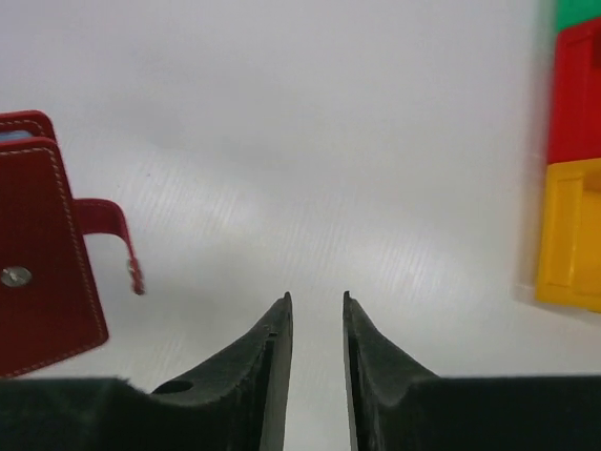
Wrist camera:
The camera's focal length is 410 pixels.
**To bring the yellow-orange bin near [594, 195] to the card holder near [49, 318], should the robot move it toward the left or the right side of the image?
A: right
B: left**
B

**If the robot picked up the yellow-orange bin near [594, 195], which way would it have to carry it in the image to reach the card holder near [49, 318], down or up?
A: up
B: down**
B

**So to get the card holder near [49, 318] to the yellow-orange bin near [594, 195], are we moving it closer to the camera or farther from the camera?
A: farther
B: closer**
A

